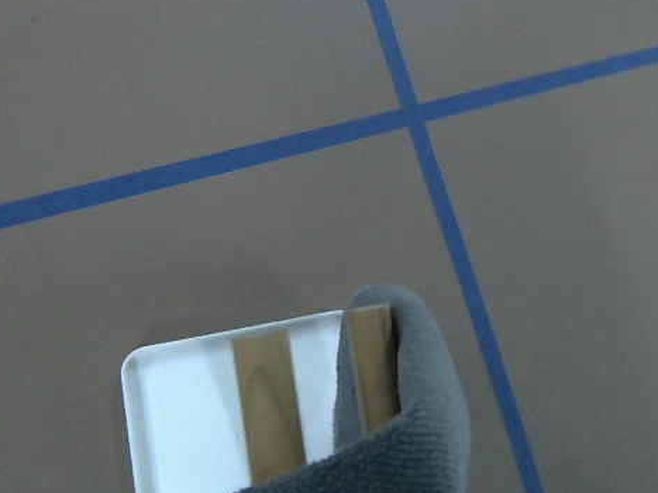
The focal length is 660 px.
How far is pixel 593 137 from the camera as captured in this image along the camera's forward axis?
0.37m

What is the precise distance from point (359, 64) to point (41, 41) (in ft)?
0.48

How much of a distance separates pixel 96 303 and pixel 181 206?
0.06 meters

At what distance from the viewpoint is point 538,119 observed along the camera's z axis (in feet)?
1.19

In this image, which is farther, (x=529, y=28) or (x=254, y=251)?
(x=529, y=28)

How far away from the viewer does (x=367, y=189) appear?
1.075 feet

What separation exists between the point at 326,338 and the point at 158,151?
115mm

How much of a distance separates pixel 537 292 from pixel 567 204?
5.4cm

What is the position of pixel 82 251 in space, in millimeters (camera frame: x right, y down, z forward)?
(-105, 2, 287)

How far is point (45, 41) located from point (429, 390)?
24.1 centimetres

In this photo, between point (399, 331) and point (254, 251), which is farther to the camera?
point (254, 251)

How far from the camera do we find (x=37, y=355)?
278mm

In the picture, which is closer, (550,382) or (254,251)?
(254,251)

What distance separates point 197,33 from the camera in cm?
31.3

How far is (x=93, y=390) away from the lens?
11.10 inches

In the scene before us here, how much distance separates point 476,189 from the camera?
0.35 meters

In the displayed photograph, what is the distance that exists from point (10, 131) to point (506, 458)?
27.7cm

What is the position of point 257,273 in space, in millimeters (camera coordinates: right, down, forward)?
(-33, 13, 307)

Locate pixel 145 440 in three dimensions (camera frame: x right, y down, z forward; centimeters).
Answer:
(-7.7, 8.1, 28.3)

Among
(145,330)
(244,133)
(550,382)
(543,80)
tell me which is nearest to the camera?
(145,330)

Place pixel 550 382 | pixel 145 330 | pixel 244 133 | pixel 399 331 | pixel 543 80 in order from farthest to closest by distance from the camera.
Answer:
pixel 543 80
pixel 550 382
pixel 244 133
pixel 145 330
pixel 399 331

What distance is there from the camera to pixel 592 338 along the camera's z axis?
35.4cm

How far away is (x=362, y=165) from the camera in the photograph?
329 mm
